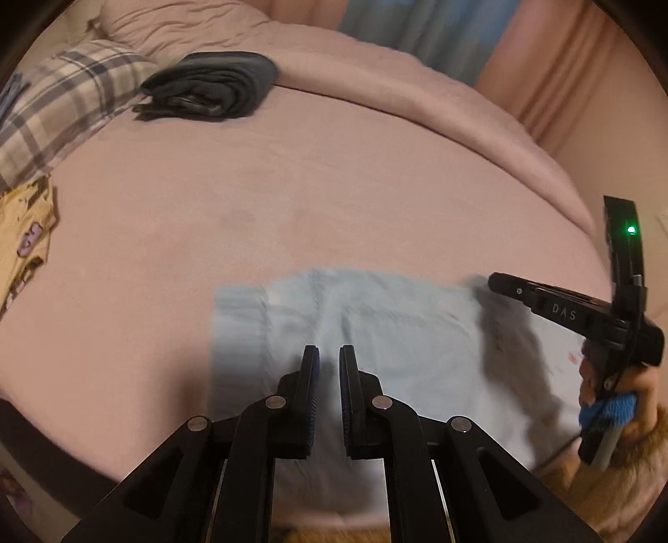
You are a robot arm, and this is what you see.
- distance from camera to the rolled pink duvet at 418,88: 43 cm
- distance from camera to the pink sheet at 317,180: 27 cm
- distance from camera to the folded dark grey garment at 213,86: 25 cm
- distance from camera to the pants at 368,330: 18 cm
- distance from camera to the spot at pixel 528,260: 32 cm
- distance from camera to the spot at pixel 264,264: 19 cm
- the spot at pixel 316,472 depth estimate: 13 cm
